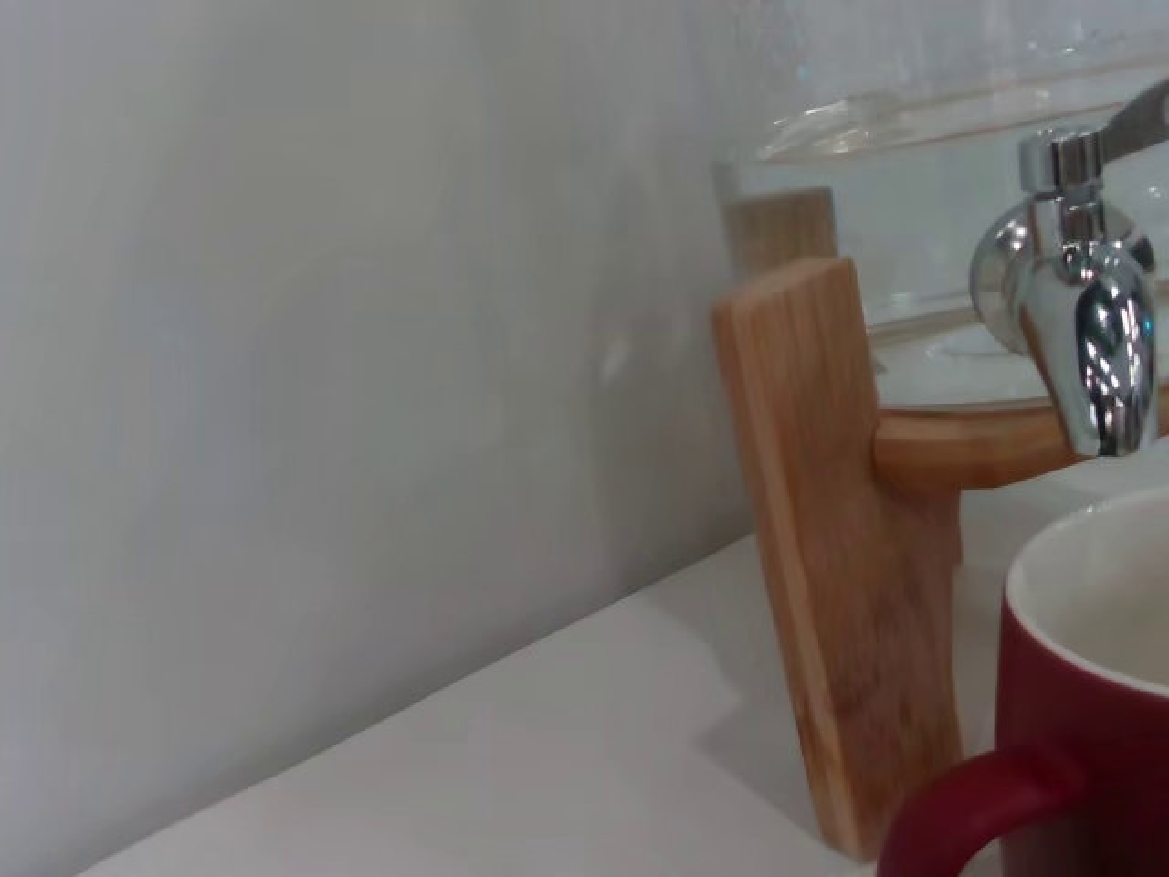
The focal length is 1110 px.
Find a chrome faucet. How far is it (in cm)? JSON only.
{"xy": [1082, 331], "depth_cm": 19.3}
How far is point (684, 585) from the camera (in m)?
0.420
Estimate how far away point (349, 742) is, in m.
0.372
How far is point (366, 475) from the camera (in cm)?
37.7
